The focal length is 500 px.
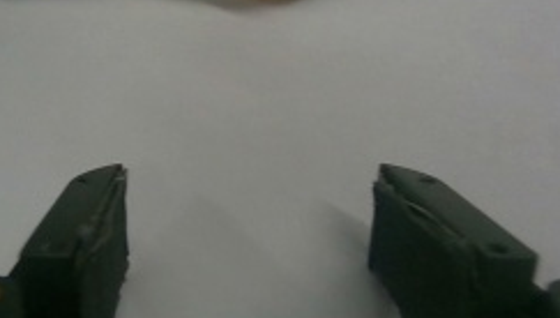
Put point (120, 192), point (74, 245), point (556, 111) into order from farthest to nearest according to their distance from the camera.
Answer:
point (556, 111)
point (120, 192)
point (74, 245)

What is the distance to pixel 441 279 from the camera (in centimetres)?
7.4

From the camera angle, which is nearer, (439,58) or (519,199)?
(519,199)

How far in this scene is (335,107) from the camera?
0.14 metres

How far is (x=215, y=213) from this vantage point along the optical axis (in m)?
0.12

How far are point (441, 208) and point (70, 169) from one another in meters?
0.09

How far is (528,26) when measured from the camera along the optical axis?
0.515 feet

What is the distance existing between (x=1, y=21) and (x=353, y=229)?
0.12m

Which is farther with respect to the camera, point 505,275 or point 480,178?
point 480,178

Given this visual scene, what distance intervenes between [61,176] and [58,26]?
5.5 centimetres

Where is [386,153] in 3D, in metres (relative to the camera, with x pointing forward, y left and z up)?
(0.130, -0.026, 0.001)

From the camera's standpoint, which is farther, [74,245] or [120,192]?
[120,192]

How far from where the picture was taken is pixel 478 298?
6.9 cm

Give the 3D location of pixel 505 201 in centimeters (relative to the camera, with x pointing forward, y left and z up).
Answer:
(12.5, -5.2, -1.0)

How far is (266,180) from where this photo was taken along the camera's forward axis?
12.3 cm

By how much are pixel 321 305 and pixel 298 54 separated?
7.2cm

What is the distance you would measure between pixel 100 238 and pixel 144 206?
4.7cm

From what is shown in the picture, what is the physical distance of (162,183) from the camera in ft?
0.40

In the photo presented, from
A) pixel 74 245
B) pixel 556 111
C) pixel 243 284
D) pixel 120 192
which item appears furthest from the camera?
pixel 556 111

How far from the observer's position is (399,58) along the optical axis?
147 mm

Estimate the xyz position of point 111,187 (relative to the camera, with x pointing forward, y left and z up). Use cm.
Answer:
(8.3, 2.9, -0.5)

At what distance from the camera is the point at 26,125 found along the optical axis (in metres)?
0.13
